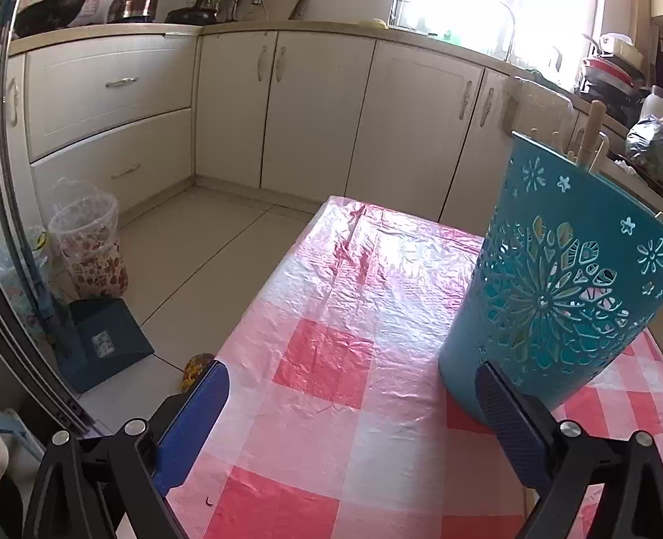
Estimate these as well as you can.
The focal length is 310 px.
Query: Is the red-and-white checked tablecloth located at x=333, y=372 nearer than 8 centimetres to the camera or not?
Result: No
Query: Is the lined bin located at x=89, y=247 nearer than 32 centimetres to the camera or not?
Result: No
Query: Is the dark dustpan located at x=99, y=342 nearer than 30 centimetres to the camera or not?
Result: No
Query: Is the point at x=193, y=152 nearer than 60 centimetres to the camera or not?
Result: No
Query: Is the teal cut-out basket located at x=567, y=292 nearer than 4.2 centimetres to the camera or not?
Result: No
